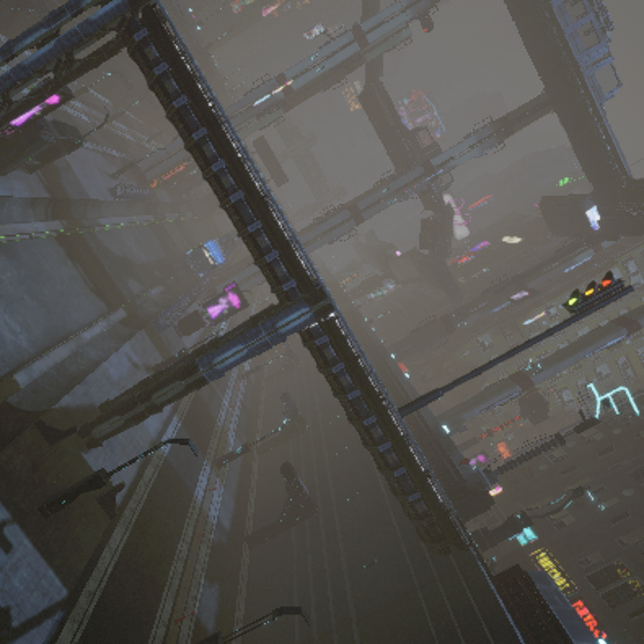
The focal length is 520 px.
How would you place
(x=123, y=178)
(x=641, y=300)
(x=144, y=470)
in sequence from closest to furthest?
(x=144, y=470) → (x=123, y=178) → (x=641, y=300)

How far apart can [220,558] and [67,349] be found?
44.9 feet

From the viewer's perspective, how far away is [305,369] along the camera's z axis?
58.9 m

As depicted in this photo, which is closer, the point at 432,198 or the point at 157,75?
the point at 157,75

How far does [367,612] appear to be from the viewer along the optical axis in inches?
929

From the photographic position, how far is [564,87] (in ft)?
168

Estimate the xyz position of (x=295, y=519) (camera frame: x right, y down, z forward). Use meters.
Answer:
(-1.72, 11.85, 31.85)

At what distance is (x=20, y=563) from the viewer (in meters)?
15.4

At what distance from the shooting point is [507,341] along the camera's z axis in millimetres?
73149

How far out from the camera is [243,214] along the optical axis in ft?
65.5

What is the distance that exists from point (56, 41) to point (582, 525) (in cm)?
3855

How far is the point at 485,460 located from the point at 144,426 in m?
38.6

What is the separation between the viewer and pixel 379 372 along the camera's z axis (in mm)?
48276

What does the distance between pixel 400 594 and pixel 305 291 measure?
14.0 m

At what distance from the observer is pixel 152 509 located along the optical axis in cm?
2405

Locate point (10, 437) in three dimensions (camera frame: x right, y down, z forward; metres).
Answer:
(-11.20, 4.13, 18.01)

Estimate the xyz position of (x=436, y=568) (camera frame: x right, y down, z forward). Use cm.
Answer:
(492, 1084, 2390)

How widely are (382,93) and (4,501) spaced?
2457 inches

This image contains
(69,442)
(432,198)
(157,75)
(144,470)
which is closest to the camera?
(157,75)

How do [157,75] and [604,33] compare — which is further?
[604,33]

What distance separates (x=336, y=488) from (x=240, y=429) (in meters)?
12.2

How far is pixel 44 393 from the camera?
21.9 m
